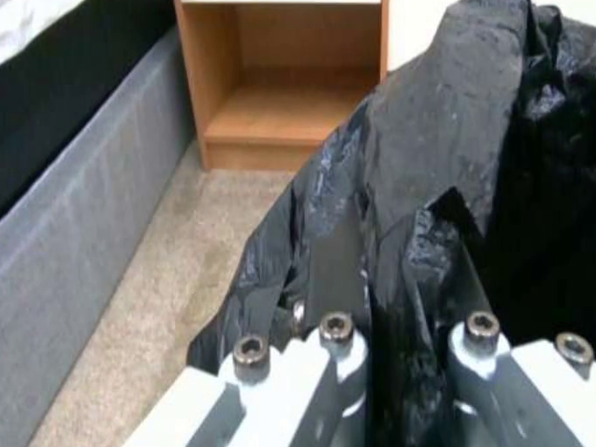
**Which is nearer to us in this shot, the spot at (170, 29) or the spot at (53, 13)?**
The spot at (53, 13).

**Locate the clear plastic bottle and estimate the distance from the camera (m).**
Not in view.

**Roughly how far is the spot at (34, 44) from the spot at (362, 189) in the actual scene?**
0.618 metres.

